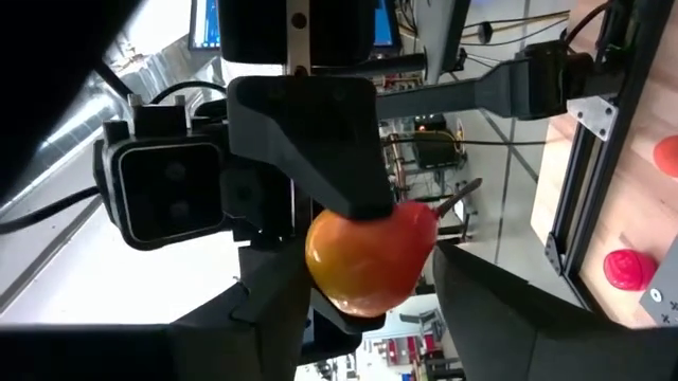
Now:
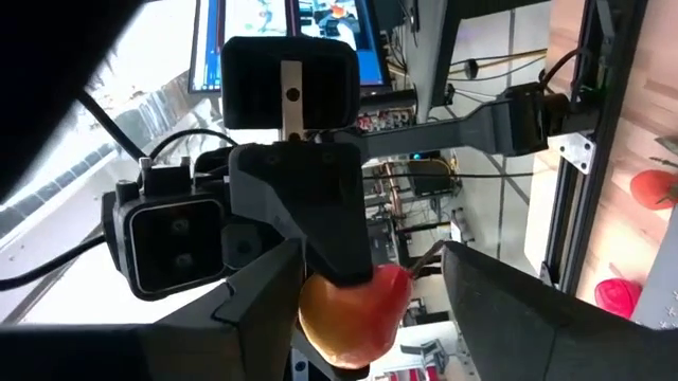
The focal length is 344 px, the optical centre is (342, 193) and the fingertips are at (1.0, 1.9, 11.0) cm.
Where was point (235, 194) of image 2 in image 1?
[234, 132]
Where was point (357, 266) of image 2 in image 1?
[373, 199]
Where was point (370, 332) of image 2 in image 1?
[386, 275]
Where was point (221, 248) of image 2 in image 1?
[220, 195]
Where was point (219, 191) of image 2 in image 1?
[218, 134]
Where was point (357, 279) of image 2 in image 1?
[374, 213]
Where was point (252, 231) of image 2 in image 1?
[253, 177]
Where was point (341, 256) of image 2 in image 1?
[355, 190]
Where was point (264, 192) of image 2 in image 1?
[266, 127]
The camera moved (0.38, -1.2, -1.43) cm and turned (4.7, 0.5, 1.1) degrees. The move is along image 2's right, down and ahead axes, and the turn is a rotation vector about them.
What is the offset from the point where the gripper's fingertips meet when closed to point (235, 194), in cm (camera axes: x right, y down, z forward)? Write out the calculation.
In image 1: (234, 132)
Lens distortion: small
With the camera's turn undone = (234, 132) rotated by (-4.7, -0.5, -1.1) degrees = (231, 163)
Parallax in y = 163 − 194 = -31 px
Pixels from centre = 163 − 193 = -30 px
Depth = (focal length × move down − pixels from centre × move ahead) / parallax = (344 × (-1.2) − (-30) × (-1.43)) / (-31) = (-412.8 − 42.9) / (-31) = -455.7 / (-31) = 14.7 cm
Right of the camera = (x − centre x) × depth / focal length = (235 − 342) × 14.7 / 344 = -4.6 cm
Down from the camera = (y − centre y) × depth / focal length = (194 − 193) × 14.7 / 344 = 0.0 cm
From the fingertips = (right, down, depth) − fingertips = (-4.6, 0.0, 14.7) − (1.0, 1.9, 11.0) = (-5.6, -1.9, 3.7) cm
Between the fingers? no
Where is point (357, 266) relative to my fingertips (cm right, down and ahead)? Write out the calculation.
In image 1: (373, 199)
Lens distortion: small
With the camera's turn undone = (373, 199) rotated by (-4.7, -0.5, -1.1) degrees = (370, 227)
Parallax in y = 227 − 266 = -39 px
Pixels from centre = 227 − 193 = 34 px
Depth = (focal length × move down − pixels from centre × move ahead) / parallax = (344 × (-1.2) − 34 × (-1.43)) / (-39) = (-412.8 − (-48.62)) / (-39) = -364.18 / (-39) = 9.3 cm
Right of the camera = (x − centre x) × depth / focal length = (357 − 342) × 9.3 / 344 = 0.4 cm
Down from the camera = (y − centre y) × depth / focal length = (266 − 193) × 9.3 / 344 = 2.0 cm
From the fingertips = (right, down, depth) − fingertips = (0.4, 2.0, 9.3) − (1.0, 1.9, 11.0) = (-0.6, 0.1, -1.7) cm
Between the fingers? yes
